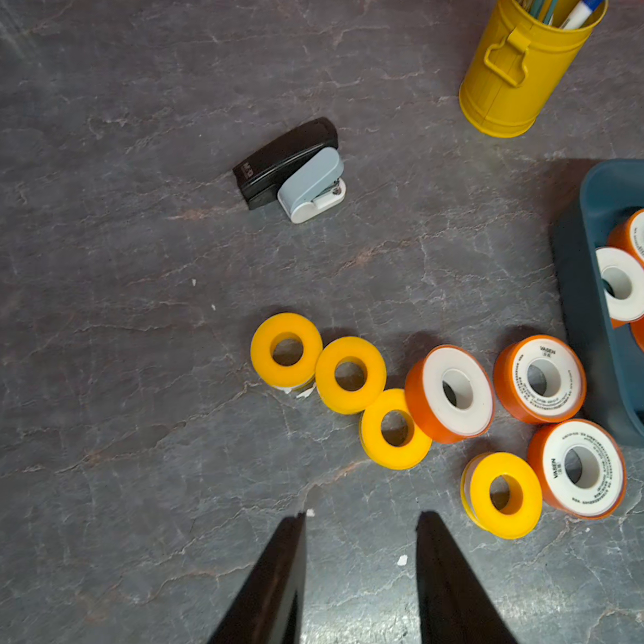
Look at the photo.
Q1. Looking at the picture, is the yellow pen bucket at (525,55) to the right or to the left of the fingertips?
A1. right

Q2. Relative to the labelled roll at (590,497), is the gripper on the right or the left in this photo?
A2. left

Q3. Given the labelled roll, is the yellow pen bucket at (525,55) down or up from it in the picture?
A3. up

